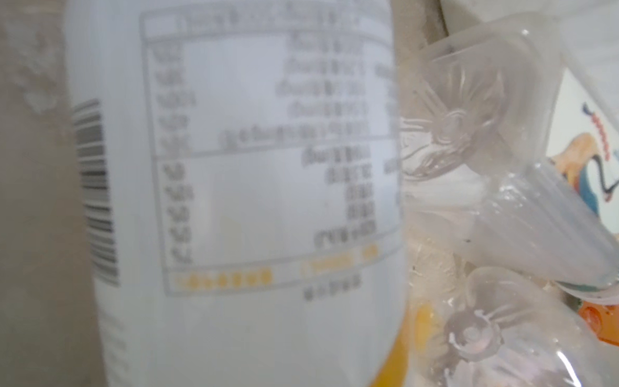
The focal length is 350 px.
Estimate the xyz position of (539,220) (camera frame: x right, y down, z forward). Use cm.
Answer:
(6.6, 0.8, 11.0)

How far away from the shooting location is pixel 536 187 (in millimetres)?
102

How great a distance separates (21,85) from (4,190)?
1.01 inches

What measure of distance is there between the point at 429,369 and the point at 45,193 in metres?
0.17

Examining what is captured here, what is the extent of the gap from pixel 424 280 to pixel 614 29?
0.11 m

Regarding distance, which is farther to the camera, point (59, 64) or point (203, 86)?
point (59, 64)

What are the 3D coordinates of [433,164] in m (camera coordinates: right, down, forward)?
(0.038, -0.008, 0.116)

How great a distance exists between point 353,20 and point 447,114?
0.222ft

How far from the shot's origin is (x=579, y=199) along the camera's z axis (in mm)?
112

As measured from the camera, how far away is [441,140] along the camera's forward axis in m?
0.12

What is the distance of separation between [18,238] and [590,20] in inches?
7.51

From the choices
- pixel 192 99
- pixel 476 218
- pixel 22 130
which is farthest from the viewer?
pixel 476 218

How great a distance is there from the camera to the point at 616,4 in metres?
0.13

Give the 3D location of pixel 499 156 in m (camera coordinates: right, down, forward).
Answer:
(0.049, -0.009, 0.099)

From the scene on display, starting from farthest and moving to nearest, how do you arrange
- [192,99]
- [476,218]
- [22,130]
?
[476,218] → [22,130] → [192,99]

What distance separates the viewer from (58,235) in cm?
8.8

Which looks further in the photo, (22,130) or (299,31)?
(22,130)

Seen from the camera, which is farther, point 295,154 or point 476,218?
point 476,218

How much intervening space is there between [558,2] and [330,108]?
0.422 ft

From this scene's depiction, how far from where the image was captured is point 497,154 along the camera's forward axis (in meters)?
0.10

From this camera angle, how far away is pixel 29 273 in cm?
8.4

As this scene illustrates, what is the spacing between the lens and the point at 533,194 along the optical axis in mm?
102

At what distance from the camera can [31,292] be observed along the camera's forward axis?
8.4 centimetres
